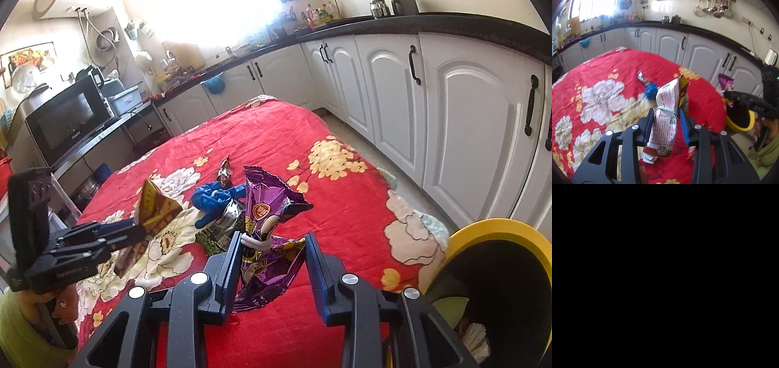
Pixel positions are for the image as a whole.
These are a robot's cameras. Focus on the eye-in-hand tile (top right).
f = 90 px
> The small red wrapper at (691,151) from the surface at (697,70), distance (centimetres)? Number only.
73.1
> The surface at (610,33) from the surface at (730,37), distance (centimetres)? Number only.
180.3
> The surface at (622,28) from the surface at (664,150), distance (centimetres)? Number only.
174.1
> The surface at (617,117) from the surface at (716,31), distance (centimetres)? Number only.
132.5
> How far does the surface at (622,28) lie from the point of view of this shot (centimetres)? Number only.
112.1
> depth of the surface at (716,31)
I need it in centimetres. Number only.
81.9
